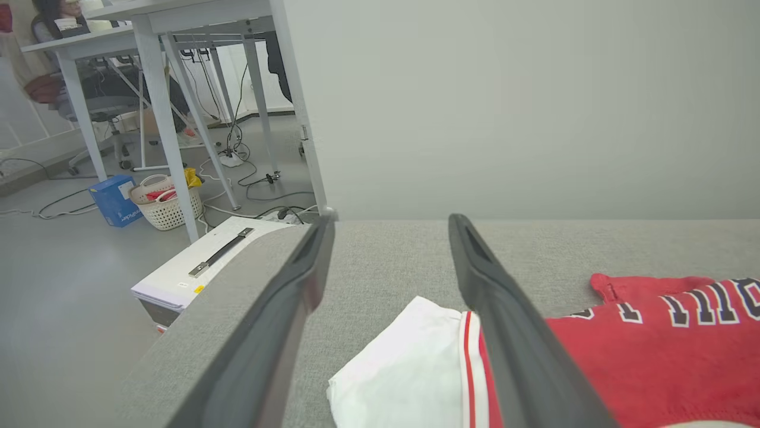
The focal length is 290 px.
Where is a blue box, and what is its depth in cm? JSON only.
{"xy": [109, 192], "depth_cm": 124.7}
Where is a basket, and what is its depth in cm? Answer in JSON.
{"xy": [162, 211], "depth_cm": 120.1}
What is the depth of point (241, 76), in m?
2.75
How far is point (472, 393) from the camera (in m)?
0.21
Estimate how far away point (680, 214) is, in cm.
56.6
